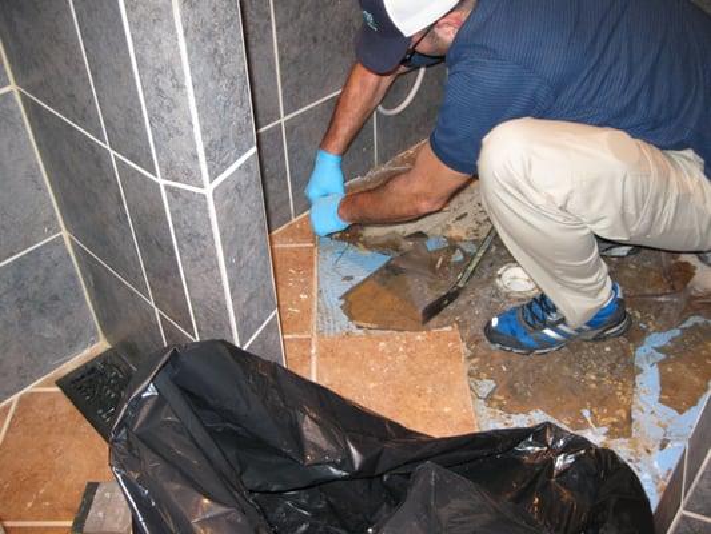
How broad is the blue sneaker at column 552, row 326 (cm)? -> 9.8 cm
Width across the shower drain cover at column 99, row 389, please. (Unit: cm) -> 14.4 cm
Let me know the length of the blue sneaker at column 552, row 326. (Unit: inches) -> 11.3 in
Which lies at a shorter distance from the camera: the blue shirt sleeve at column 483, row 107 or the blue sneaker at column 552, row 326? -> The blue shirt sleeve
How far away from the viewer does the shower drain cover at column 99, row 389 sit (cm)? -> 181.1 cm
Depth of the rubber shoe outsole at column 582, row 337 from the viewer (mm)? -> 1904 mm
